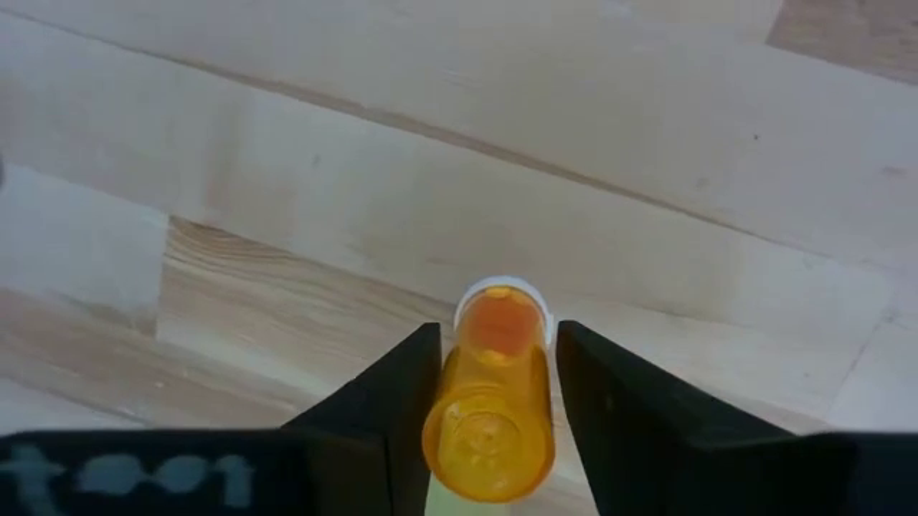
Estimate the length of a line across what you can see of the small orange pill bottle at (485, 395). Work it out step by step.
Actual size: about 2.1 cm
Edge pixels: (436, 395), (550, 395)
Size in pixels = 550 - 436 = 114 px
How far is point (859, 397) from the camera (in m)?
0.127
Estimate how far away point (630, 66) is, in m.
0.115
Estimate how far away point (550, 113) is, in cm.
12.0
